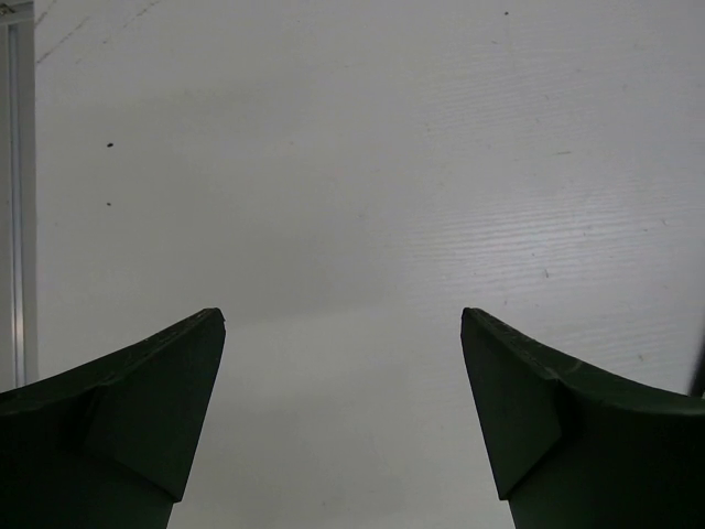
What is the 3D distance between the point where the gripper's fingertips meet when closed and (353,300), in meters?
0.151

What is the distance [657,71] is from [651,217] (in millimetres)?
110

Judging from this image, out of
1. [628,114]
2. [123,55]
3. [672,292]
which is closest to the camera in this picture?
[672,292]

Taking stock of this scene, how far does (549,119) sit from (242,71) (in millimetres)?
235

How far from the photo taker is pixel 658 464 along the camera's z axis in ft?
0.173

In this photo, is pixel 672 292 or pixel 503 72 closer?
pixel 672 292

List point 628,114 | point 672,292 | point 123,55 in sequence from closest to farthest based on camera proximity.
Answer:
point 672,292, point 628,114, point 123,55

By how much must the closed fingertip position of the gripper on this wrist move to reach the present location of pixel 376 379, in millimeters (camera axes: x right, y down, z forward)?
(20, 57, 142)

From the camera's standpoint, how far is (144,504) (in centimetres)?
9.4

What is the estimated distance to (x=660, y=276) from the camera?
28.7cm

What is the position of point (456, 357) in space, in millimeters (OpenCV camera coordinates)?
(68, 58, 289)

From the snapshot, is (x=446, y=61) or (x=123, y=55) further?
(x=123, y=55)

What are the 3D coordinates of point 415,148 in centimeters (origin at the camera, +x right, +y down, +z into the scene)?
(4.4, -8.9, 31.5)

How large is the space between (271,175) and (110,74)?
0.163 meters

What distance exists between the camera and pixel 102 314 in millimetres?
313

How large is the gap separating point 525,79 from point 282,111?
0.183 meters

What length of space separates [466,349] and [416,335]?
6.06 inches

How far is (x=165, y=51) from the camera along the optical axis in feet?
1.126

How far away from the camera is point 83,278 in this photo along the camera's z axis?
319mm

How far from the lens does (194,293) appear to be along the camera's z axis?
310mm

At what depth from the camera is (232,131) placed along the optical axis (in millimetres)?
328

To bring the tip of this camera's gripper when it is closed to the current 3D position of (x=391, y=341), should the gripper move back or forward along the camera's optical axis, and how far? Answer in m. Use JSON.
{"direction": "forward", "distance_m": 0.145}

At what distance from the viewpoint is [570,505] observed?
0.075 meters

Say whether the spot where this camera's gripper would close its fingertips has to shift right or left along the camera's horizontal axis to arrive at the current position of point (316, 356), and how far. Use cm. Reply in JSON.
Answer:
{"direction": "left", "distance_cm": 2.1}

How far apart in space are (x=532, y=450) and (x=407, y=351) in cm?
20.5

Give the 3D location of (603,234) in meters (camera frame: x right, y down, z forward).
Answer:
(0.170, -0.025, 0.294)

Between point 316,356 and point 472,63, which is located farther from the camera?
point 472,63
